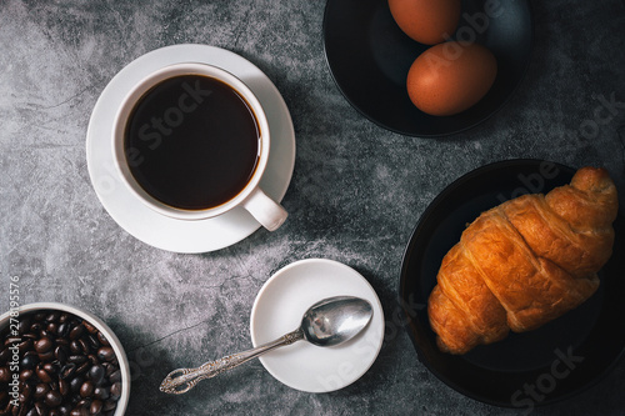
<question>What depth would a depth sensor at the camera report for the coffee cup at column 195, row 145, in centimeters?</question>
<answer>About 43.0 centimetres</answer>
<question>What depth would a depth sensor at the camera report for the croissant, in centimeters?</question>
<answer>About 41.9 centimetres</answer>
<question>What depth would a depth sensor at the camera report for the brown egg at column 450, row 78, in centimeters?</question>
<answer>About 43.1 centimetres</answer>
